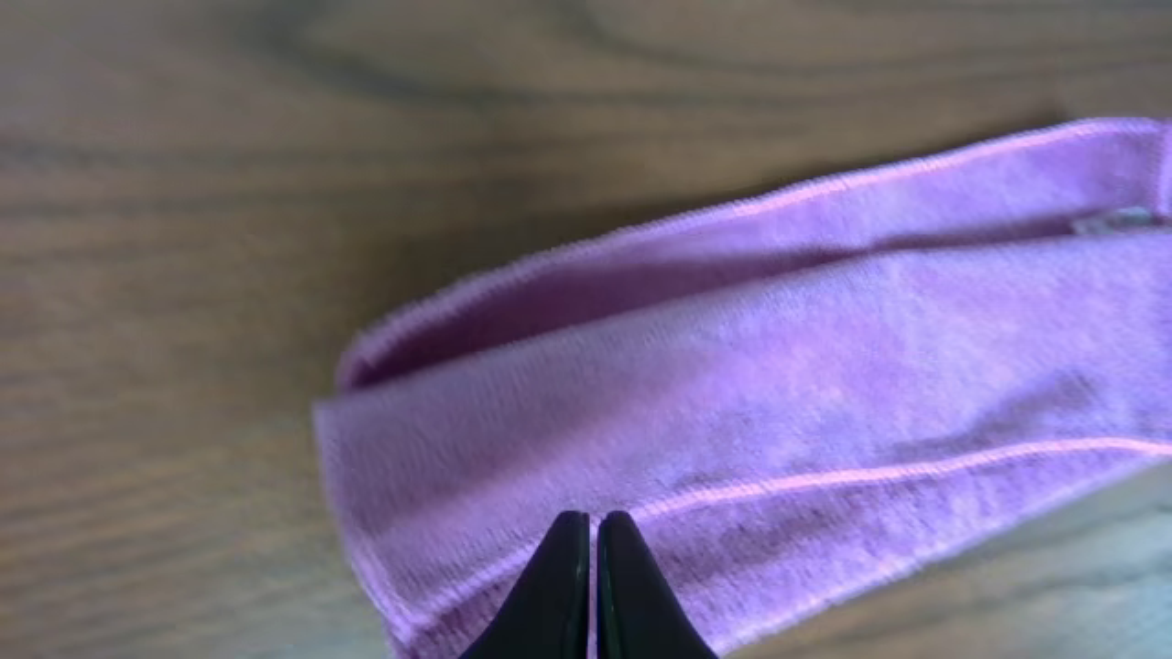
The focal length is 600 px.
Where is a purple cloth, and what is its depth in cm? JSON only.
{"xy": [832, 368], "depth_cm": 18.0}
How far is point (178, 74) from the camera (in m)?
0.165
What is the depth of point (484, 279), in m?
0.164
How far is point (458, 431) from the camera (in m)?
0.142
